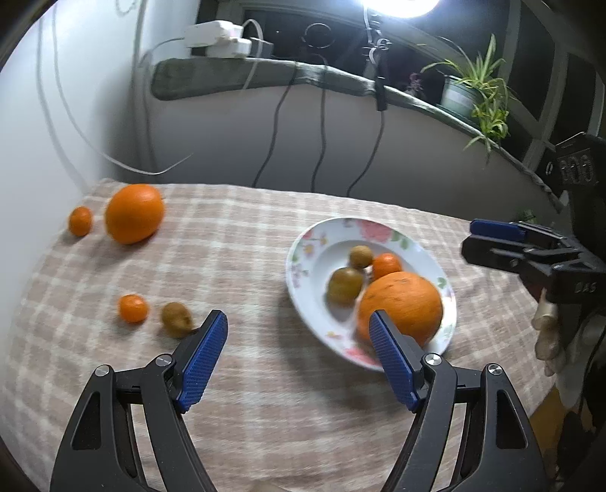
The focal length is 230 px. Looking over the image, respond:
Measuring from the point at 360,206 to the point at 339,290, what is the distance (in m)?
0.197

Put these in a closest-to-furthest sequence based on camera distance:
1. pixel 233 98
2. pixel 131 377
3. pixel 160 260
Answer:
pixel 131 377
pixel 160 260
pixel 233 98

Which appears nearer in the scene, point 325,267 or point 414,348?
point 414,348

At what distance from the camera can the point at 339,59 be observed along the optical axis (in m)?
0.376

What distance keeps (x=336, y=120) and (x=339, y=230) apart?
26.5 centimetres

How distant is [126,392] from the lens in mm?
54

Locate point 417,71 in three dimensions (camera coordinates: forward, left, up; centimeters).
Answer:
(79.1, -59.9, 90.8)

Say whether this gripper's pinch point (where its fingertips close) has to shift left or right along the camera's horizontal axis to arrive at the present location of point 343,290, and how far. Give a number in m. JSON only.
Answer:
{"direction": "right", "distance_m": 0.040}

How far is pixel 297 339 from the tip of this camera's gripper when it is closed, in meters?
0.066

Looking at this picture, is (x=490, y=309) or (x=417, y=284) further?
(x=490, y=309)

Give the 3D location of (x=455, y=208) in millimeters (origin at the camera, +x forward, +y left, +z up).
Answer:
(544, -446, 123)

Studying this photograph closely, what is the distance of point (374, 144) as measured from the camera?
1.391 feet

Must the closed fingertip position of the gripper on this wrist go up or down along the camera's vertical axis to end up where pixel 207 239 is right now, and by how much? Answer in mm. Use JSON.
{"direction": "up", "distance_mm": 48}

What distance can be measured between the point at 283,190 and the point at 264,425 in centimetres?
44.5

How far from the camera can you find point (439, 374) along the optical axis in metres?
0.062

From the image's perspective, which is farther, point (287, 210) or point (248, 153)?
point (248, 153)

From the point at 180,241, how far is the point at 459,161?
1.986 feet

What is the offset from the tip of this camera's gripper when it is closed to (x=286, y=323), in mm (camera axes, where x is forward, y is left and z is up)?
(63, 10, -27)

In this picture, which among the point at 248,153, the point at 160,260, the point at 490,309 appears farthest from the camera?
the point at 248,153

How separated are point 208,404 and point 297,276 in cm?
12.7

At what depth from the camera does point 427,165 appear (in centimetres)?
45.6

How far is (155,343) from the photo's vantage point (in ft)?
0.501

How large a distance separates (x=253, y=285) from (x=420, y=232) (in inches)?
10.84

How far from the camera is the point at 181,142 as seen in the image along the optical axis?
401 mm

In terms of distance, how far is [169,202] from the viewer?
0.279 meters

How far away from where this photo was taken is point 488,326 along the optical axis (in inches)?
8.59

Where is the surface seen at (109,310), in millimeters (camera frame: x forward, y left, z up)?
(158, 175, -54)
